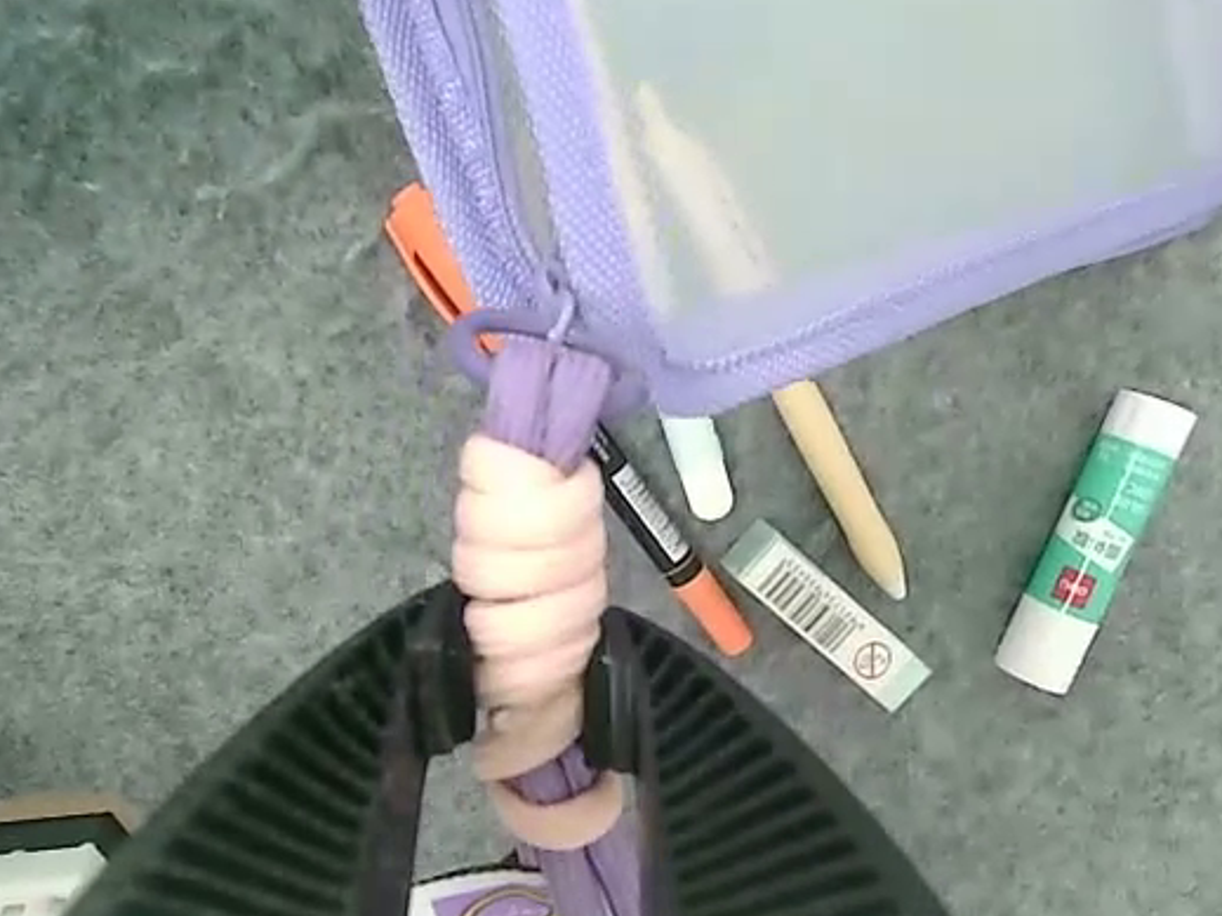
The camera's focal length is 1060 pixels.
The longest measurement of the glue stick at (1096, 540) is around 8 centimeters.
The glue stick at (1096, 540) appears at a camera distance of 28 centimeters.
